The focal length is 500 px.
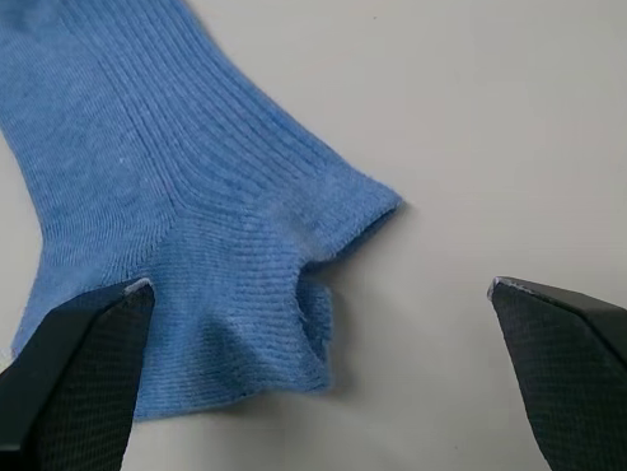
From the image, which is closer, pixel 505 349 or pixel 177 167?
pixel 505 349

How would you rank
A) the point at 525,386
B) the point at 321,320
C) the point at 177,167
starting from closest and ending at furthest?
the point at 525,386 < the point at 321,320 < the point at 177,167

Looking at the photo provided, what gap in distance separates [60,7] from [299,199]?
125 mm

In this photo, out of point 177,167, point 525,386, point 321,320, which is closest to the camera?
point 525,386

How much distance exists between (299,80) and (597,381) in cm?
10.7

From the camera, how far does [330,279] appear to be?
0.12m

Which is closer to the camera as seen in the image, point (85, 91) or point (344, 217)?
point (344, 217)

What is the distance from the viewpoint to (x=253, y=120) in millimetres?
139

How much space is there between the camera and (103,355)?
72 mm

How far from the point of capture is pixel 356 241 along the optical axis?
12.0 cm

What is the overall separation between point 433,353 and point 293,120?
2.81 inches

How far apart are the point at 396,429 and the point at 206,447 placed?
0.132ft

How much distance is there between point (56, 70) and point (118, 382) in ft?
0.43

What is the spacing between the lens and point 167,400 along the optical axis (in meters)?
0.11

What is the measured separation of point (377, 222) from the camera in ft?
0.40

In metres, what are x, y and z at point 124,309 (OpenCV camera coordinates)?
(-0.032, 0.013, 0.081)

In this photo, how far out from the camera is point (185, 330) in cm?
11.7

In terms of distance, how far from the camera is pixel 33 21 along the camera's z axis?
17.6cm

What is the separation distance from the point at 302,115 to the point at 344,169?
0.074ft

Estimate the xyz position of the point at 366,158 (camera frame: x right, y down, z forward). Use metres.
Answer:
(0.014, -0.020, 0.129)

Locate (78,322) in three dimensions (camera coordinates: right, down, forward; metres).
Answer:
(-0.034, 0.013, 0.069)

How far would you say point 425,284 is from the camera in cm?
11.3

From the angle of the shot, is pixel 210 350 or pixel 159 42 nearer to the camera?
pixel 210 350
